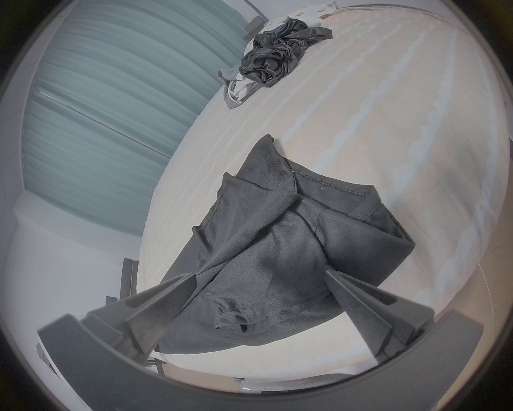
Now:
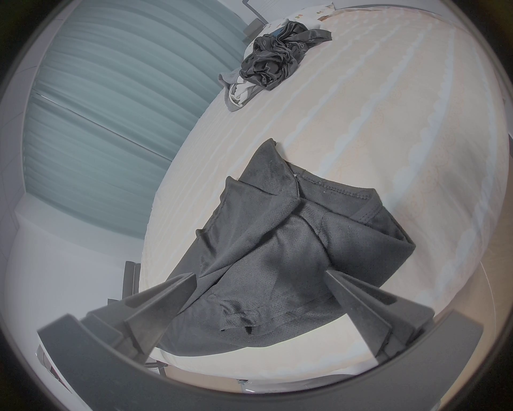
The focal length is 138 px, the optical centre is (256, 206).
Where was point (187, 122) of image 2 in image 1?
[187, 119]
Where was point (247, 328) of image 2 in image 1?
[242, 326]
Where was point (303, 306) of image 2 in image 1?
[299, 305]
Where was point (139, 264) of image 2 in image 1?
[136, 261]
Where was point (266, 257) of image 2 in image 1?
[262, 254]
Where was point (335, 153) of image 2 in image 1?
[333, 149]
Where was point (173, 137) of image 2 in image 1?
[172, 134]
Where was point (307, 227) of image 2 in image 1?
[304, 224]
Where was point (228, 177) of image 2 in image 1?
[225, 173]
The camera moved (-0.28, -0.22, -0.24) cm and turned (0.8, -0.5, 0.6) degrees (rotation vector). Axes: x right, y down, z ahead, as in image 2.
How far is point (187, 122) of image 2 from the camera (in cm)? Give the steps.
In image 1: (187, 119)
Lens distortion: too large to triangulate
Depth ≈ 125.8 cm
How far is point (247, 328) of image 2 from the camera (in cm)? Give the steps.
In image 1: (242, 326)
Lens distortion: too large to triangulate
Depth ≈ 11.7 cm
